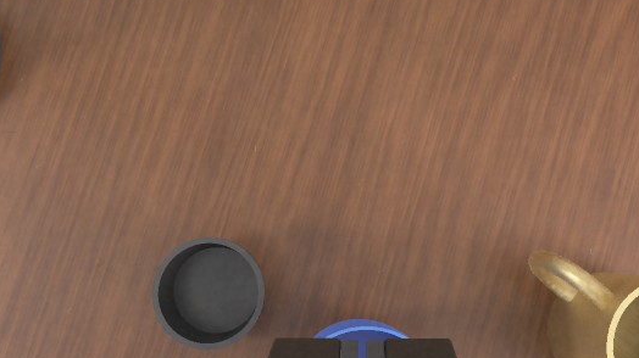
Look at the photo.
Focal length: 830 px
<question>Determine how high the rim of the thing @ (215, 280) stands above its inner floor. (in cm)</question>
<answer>3.5 cm.</answer>
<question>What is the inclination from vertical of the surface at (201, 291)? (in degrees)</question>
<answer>90 degrees.</answer>
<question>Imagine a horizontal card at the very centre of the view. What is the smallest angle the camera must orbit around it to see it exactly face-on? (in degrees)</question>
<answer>5 degrees.</answer>
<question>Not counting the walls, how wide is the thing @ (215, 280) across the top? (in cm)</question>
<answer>5.2 cm.</answer>
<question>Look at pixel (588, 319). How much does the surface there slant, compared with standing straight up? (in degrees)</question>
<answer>0 degrees.</answer>
